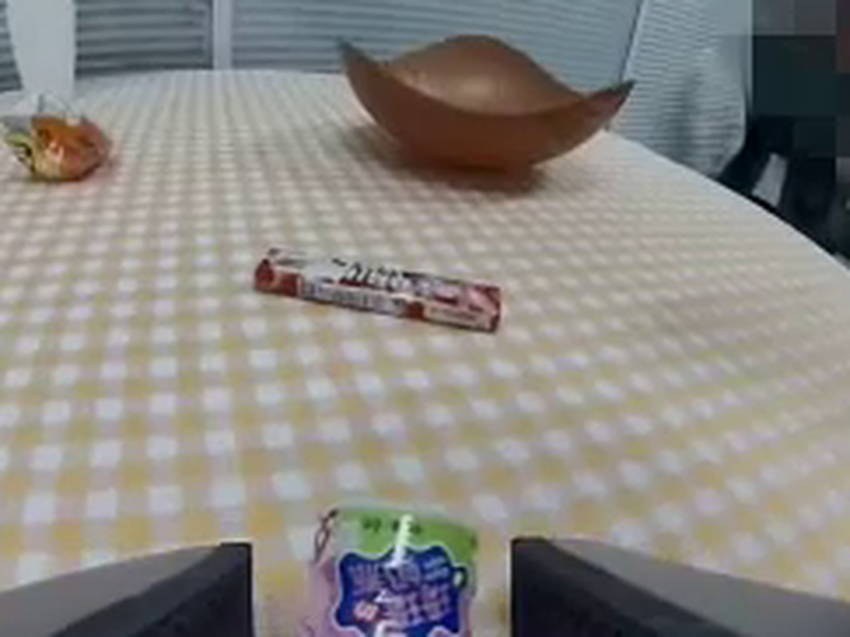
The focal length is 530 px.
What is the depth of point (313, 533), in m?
0.145
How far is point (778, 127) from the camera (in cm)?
137.9
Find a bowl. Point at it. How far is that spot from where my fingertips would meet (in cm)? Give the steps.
Where the fingertips would meet: at (424, 540), depth ≈ 11.0 cm
Bowl: at (477, 124), depth ≈ 34.3 cm
Ahead = object depth - fingertip depth = 34.3 - 11.0 = 23.3 cm
Right of the fingertips ≈ 5.2 cm
Down from the fingertips ≈ -17.1 cm
Total distance = √(ahead² + right² + down²) = √(23.3² + 5.2² + (-17.1)²) = 29.4 cm
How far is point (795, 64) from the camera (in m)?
1.229
